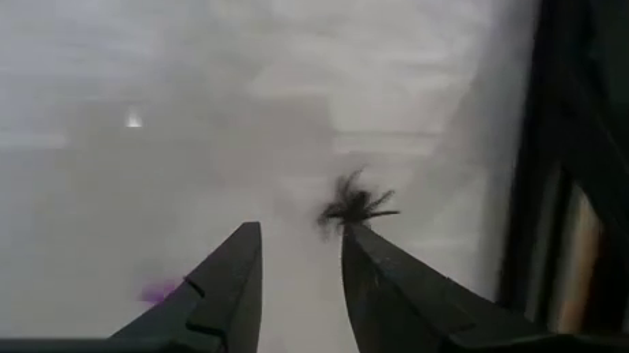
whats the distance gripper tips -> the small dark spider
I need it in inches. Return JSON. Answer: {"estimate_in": 3.2}
